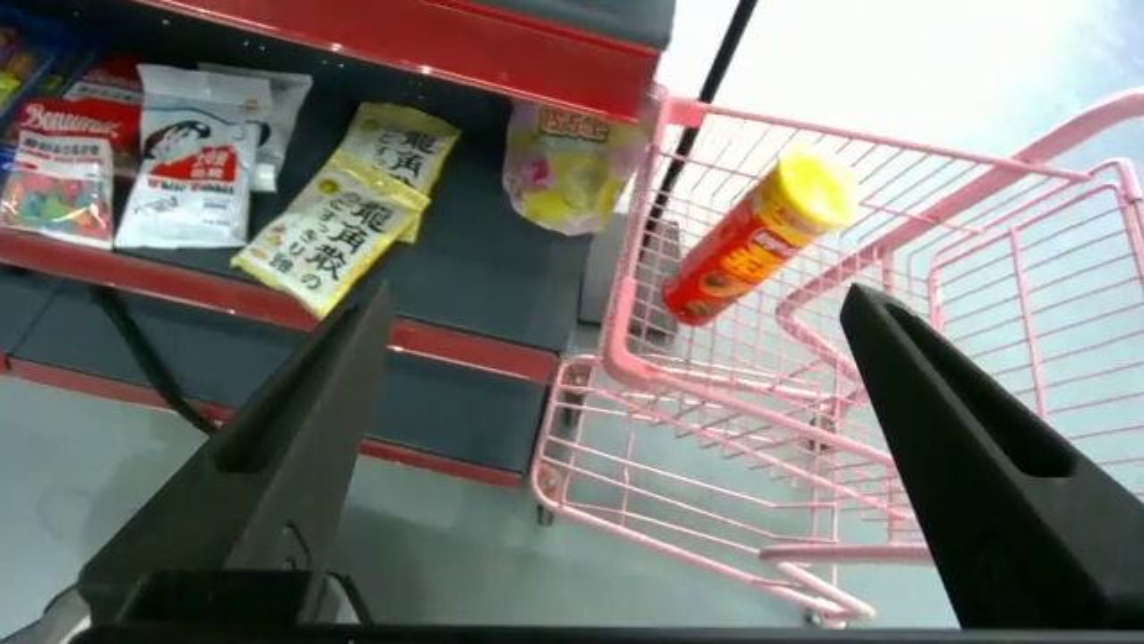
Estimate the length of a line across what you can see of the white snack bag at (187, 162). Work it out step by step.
Real span ≈ 11.3 cm
Edge pixels: (142, 156), (250, 171)
Span in pixels = √((250 - 142)² + (171 - 156)²) = 109 px
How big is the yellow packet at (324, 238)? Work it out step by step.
Real span ≈ 18.3 cm
Edge pixels: (276, 289), (385, 175)
Span in pixels = √((385 - 276)² + (289 - 175)²) = 158 px
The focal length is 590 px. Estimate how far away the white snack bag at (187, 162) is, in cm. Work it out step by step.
Depth = focal length · real span / span in pixels = 590 · 11.3 / 109 = 61.2 cm
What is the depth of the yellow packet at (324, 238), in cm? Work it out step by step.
Depth = focal length · real span / span in pixels = 590 · 18.3 / 158 = 68.3 cm
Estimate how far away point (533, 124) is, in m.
0.650
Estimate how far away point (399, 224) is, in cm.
67.6
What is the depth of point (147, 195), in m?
0.639
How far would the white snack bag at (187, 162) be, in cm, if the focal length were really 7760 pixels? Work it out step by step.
Depth = focal length · real span / span in pixels = 7760 · 11.3 / 109 = 804.5 cm
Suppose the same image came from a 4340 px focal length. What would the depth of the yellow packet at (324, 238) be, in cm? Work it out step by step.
Depth = focal length · real span / span in pixels = 4340 · 18.3 / 158 = 502.7 cm
